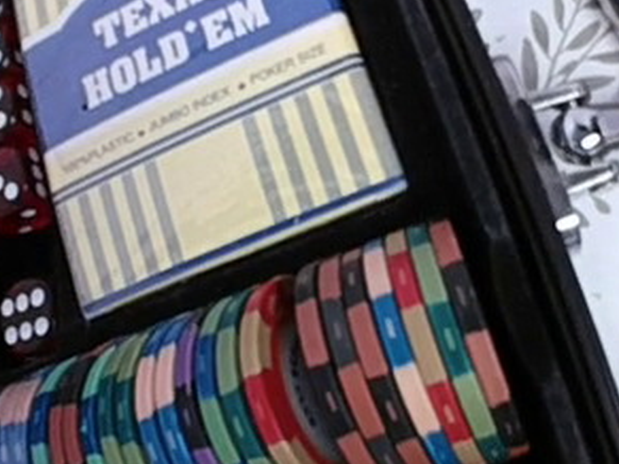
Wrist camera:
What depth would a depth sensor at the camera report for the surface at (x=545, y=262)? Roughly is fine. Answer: approximately 0.10 m
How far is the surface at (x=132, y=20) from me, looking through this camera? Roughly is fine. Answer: approximately 0.14 m
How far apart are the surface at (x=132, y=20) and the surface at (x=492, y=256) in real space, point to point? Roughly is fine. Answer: approximately 0.08 m
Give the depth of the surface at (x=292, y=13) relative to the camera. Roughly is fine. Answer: approximately 0.13 m
